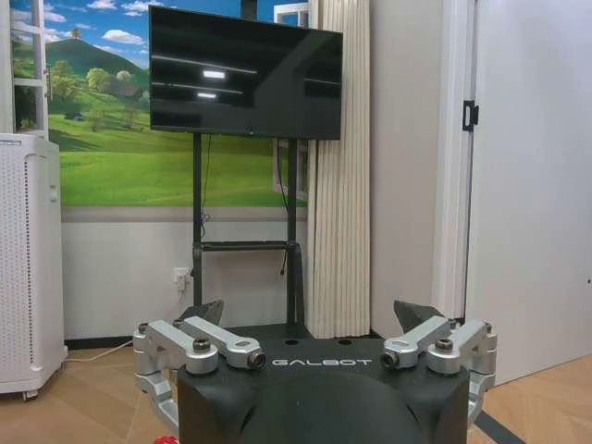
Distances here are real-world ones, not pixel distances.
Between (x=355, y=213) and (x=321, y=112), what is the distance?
1.953 feet

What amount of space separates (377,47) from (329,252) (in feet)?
3.915

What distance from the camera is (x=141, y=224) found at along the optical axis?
1965 millimetres

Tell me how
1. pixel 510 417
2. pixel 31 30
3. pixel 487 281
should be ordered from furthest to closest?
pixel 31 30
pixel 487 281
pixel 510 417

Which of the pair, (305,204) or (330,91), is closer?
(330,91)

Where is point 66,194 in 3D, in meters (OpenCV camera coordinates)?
(-1.166, -0.157, 1.859)

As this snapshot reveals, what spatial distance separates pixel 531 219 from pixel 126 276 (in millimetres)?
2046

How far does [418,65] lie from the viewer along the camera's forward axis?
169.3 cm

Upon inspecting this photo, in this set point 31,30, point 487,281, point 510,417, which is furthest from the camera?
point 31,30

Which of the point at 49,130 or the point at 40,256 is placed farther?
the point at 49,130

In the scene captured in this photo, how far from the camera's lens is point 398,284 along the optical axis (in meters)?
1.890

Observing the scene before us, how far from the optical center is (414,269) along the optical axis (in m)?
1.745

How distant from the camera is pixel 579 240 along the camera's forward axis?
1.776 meters

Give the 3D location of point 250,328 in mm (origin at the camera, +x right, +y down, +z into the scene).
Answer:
(-235, 592, 2059)

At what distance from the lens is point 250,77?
5.881 ft

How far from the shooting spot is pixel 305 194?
215.9cm

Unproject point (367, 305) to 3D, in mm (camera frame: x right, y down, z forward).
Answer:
(451, 480, 2147)

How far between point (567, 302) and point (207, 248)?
179.7 centimetres

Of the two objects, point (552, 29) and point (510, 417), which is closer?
point (510, 417)

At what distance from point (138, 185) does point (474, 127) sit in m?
1.660

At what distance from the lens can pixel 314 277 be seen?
2.064 m

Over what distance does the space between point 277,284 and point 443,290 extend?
0.970 meters

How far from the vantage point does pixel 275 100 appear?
1.836 m
